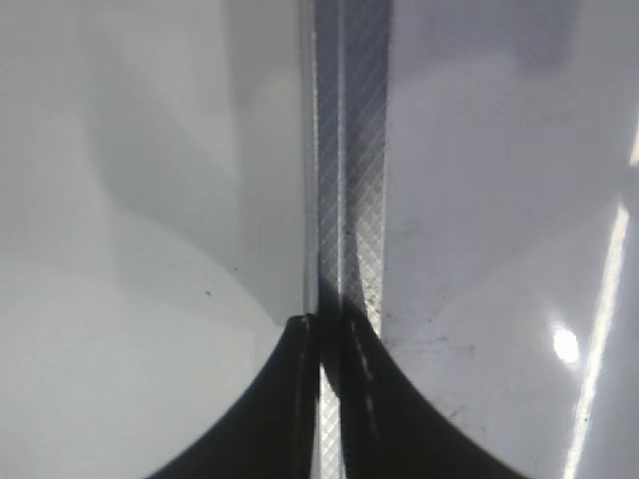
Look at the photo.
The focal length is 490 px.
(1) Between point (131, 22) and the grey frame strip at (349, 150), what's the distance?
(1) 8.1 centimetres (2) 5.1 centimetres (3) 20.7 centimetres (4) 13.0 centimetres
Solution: 2
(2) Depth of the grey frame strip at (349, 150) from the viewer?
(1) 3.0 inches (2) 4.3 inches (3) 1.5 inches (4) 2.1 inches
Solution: 2
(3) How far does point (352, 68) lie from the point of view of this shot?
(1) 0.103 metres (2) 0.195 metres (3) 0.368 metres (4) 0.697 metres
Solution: 1
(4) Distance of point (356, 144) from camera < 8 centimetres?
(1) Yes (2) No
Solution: 2
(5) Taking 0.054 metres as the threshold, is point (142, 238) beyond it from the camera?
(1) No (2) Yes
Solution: 2
